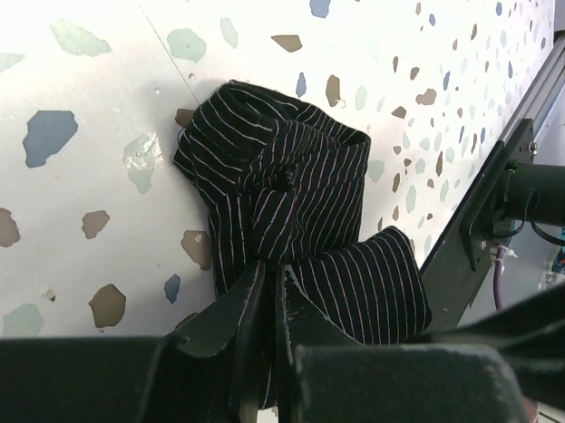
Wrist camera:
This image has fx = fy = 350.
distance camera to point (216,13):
13 cm
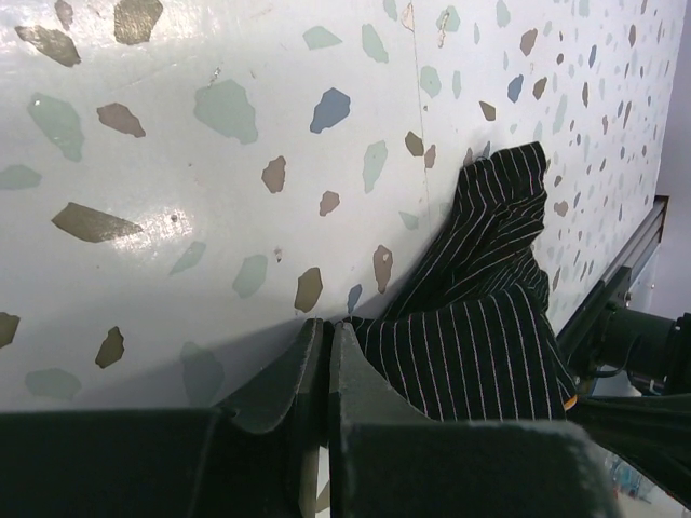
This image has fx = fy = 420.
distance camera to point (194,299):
12 cm
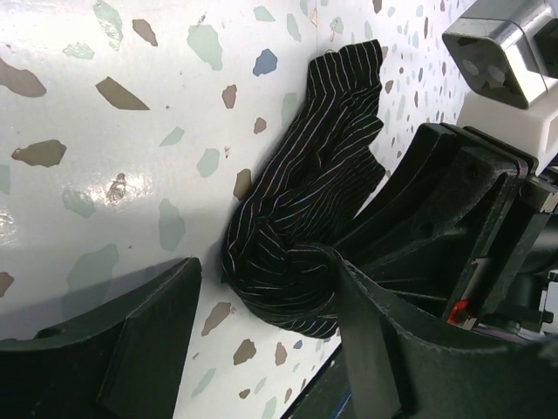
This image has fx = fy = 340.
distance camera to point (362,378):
10 cm
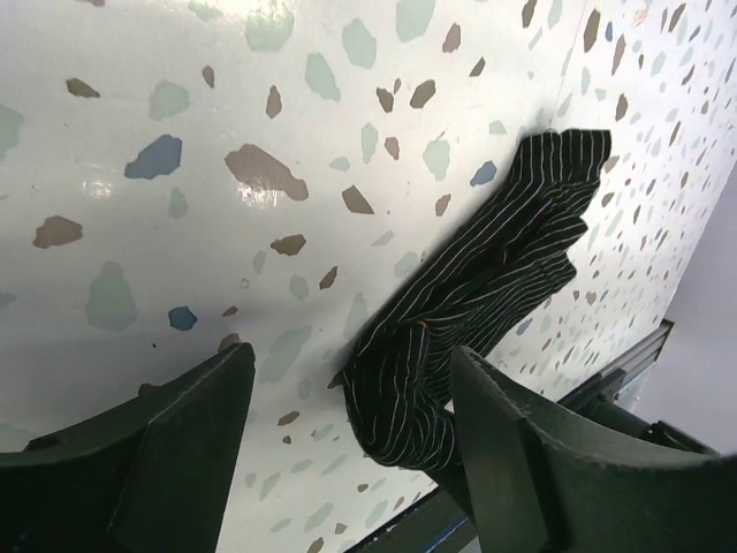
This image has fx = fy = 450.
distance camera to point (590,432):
8 cm
